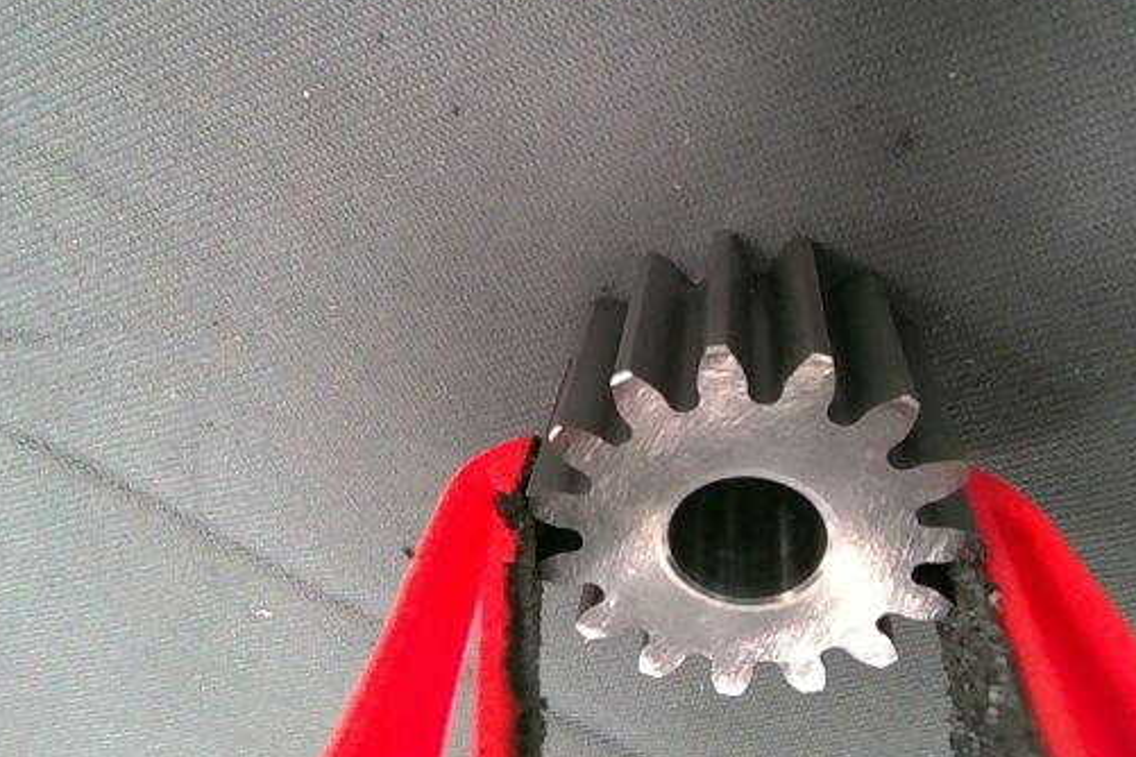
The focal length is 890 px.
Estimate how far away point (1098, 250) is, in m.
0.091
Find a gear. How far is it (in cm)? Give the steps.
Location: (731, 420)
Edges: (544, 457), (965, 472)
Apparent span = sqrt((965 - 544)^2 + (472 - 457)^2) = 421 px
Actual span ≈ 3.8 cm
Distance = focal length * actual span / apparent span = 890 * 3.8 / 421 = 8.0 cm
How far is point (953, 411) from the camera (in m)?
0.102
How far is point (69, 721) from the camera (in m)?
0.148
